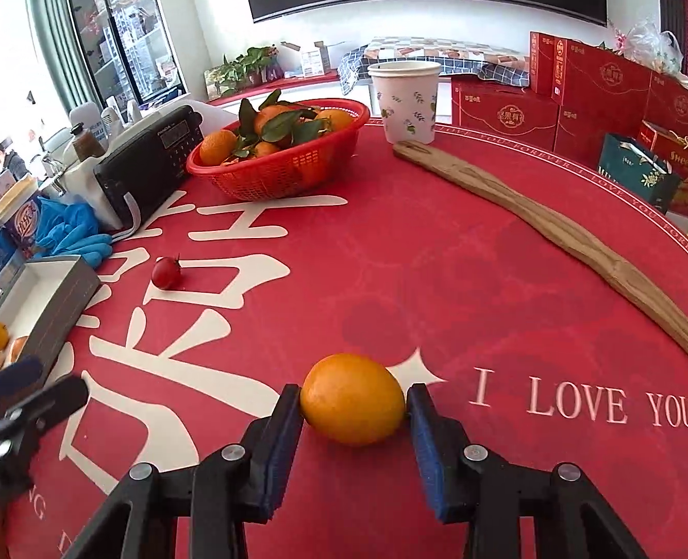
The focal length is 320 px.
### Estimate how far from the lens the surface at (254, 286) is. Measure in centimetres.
18.9cm

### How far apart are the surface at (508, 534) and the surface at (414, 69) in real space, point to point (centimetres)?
30.4cm

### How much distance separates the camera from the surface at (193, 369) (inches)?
6.0in

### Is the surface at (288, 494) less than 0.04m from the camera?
nope

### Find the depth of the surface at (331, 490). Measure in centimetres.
10.2cm

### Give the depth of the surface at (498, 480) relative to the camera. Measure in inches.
2.2in

